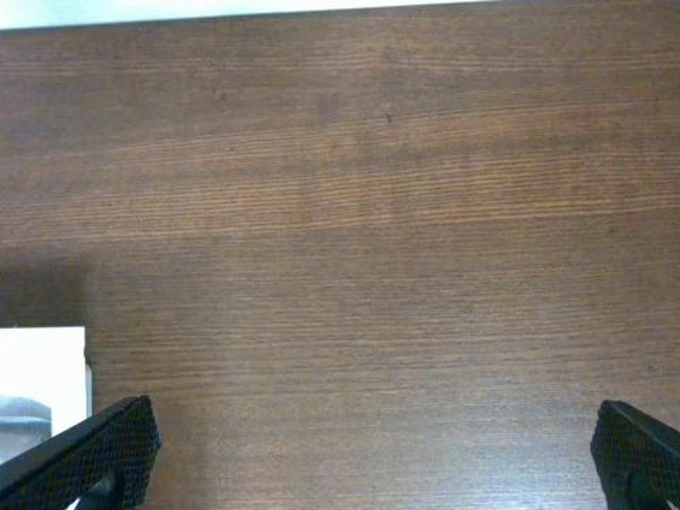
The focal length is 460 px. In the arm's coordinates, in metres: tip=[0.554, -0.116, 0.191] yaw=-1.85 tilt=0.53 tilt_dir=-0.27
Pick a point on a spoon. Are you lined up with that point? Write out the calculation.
Spoon: at (0, 438)
Going straight down, the gripper lands at: (372, 339)
Gap right in the image ≈ -0.229 m
Gap up in the image ≈ -0.061 m
Image right, in the arm's axes = (cos(yaw), sin(yaw)) = (cos(-1.85), sin(-1.85)) = (-0.276, -0.961)
Image up, in the arm's axes = (-sin(yaw), cos(yaw)) = (0.961, -0.276)
Move = gap right * image right + gap up * image up = -0.229 * (-0.276, -0.961) + (-0.061) * (0.961, -0.276) = (0.005, 0.237) m
Target = tip + move = (0.554, -0.116) + (0.005, 0.237) = (0.559, 0.121) m
Distance to move = sqrt(0.005^2 + 0.237^2) = 0.237 m
Lined up (within 0.02 m)? 0.237 >= 0.02, so no
